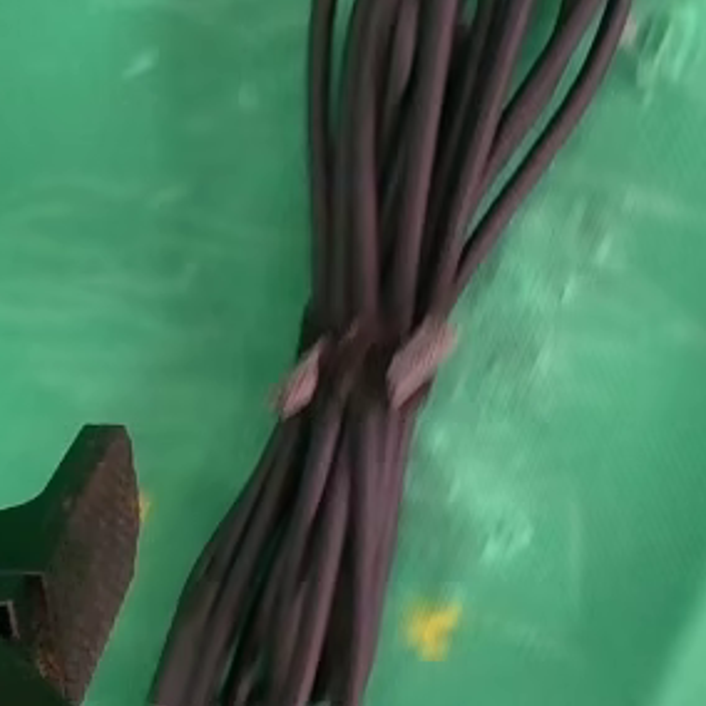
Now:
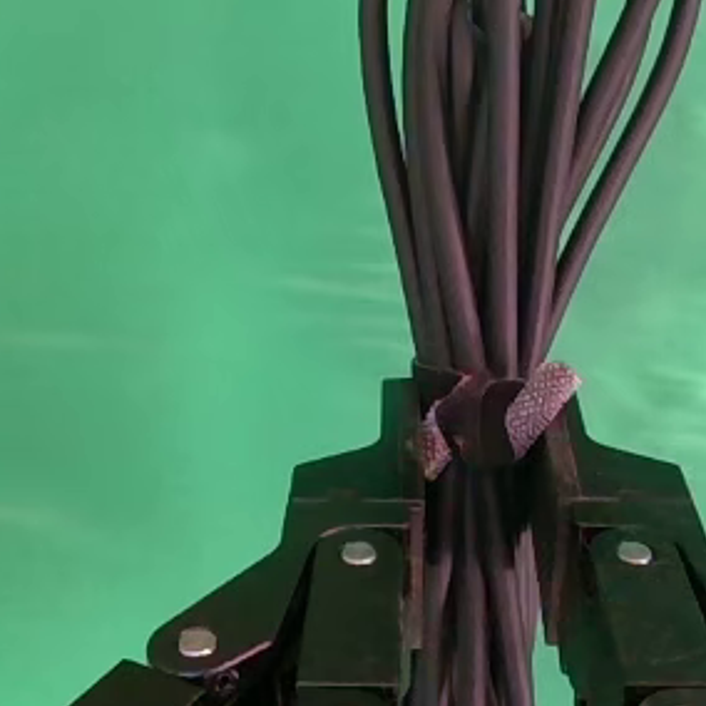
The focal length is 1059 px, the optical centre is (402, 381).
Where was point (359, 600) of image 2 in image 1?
on the gripper
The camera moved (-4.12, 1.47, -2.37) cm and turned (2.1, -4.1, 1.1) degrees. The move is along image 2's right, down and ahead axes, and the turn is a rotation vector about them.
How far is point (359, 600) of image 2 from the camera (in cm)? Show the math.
Match in image 1: it moves with the camera, so can't triangulate
Depth by eye ≈ 10.9 cm
